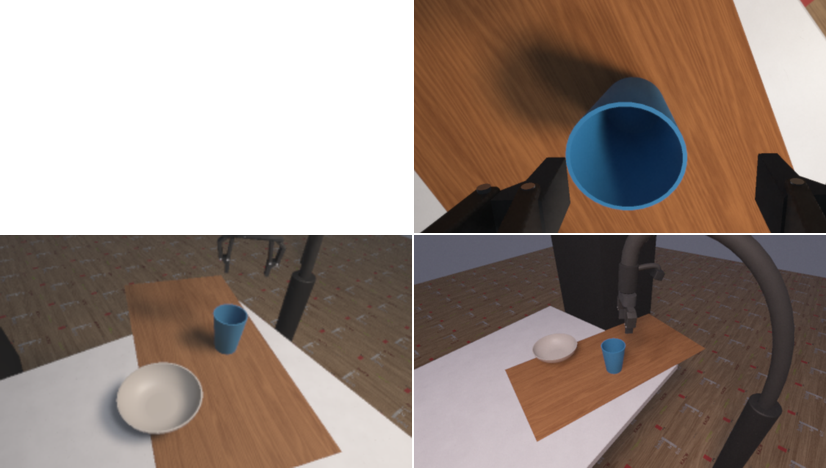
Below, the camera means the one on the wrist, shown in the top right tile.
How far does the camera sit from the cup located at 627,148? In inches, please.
approx. 13.4in
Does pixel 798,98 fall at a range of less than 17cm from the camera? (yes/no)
no
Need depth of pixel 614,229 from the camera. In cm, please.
approx. 41.0cm
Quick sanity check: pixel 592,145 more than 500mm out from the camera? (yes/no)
no
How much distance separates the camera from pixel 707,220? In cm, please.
approx. 39.8cm
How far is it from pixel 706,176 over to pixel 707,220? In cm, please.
approx. 5.5cm
